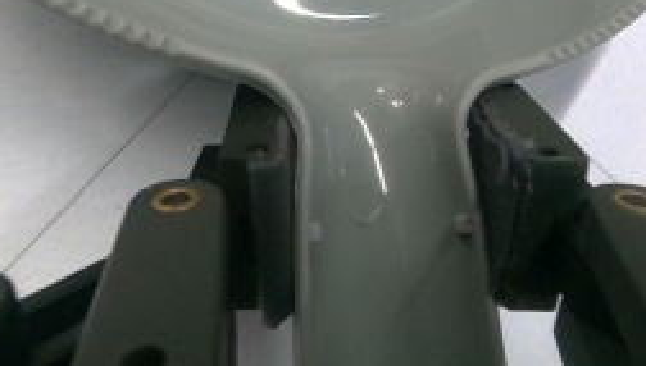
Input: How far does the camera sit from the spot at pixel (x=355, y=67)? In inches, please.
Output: 4 inches
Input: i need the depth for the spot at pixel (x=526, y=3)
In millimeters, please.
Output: 109 millimeters
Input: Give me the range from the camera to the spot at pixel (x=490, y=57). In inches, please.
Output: 4 inches
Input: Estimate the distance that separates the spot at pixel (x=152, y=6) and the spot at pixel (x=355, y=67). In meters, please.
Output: 0.04 meters
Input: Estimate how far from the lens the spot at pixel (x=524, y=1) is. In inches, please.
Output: 4 inches
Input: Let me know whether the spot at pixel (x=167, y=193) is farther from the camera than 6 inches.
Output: no
